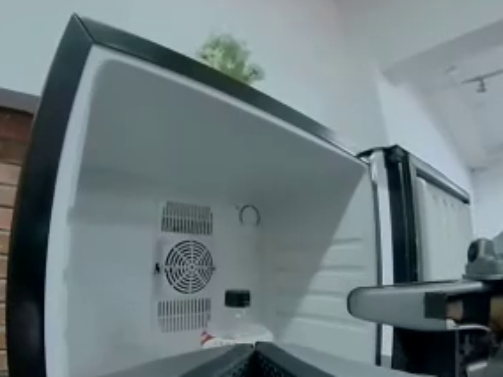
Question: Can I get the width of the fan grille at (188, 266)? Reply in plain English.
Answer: Around 79 millimeters across.

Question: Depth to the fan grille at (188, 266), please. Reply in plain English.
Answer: 401 millimeters, roughly.

